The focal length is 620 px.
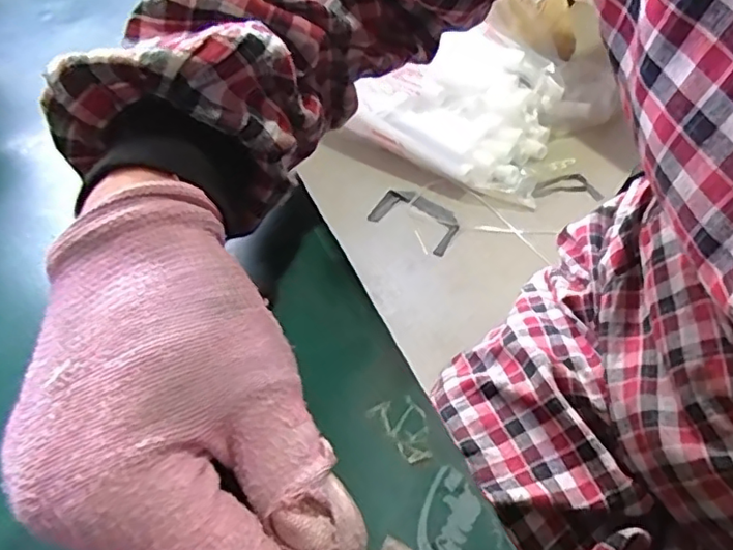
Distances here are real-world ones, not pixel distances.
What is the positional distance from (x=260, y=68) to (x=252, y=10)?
0.135 ft

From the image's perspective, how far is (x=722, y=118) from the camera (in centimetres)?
19.3

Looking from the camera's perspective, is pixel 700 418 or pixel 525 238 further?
pixel 525 238

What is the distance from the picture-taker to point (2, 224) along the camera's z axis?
36.3 centimetres

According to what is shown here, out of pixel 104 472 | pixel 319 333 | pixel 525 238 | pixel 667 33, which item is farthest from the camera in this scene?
pixel 525 238

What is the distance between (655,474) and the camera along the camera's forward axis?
1.050 feet

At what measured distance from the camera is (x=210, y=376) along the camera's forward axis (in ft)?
0.59

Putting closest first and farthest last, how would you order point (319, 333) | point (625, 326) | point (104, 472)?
point (104, 472)
point (319, 333)
point (625, 326)

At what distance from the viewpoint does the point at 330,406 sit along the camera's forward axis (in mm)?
251

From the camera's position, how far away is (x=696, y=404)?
30.4 cm

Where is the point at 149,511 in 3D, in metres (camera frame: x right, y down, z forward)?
(-0.053, 0.058, 0.166)

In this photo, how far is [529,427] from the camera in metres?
0.36

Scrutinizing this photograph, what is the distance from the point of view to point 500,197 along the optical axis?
53.49 inches

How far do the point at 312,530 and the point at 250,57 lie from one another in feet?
0.50

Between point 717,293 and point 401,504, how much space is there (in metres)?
0.14

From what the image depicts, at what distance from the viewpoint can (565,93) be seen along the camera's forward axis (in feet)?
4.81

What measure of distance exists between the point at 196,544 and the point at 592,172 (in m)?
1.37

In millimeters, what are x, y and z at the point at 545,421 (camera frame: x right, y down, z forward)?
(104, 83, 357)

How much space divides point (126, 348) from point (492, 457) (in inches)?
9.28

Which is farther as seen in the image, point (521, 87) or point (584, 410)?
point (521, 87)

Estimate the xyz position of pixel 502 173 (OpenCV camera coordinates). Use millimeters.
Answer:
(312, -231, 1362)

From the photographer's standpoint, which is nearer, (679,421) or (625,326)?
(679,421)

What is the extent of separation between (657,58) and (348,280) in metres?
0.17
